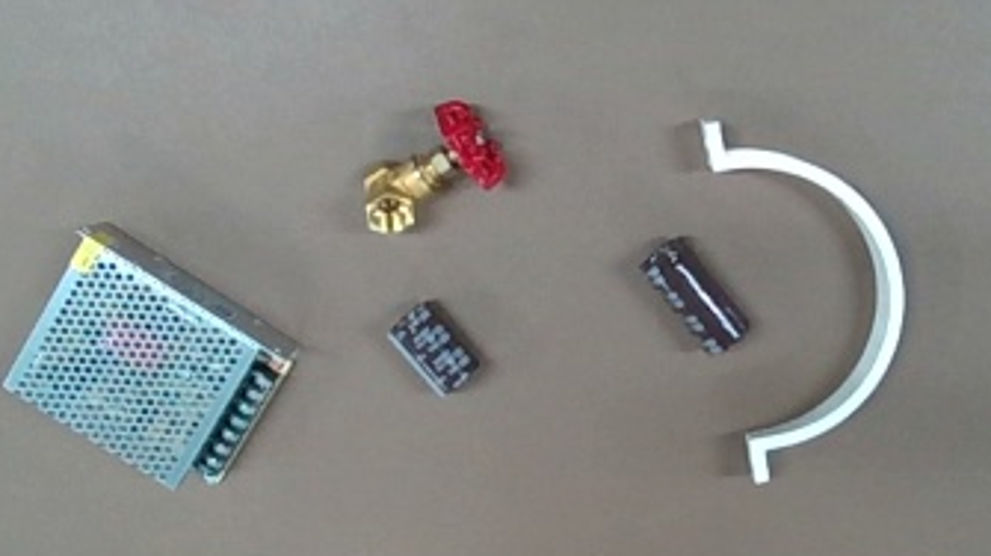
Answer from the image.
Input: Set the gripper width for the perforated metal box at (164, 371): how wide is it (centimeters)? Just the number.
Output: 12.6
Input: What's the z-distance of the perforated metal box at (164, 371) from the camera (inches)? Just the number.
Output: 24.4
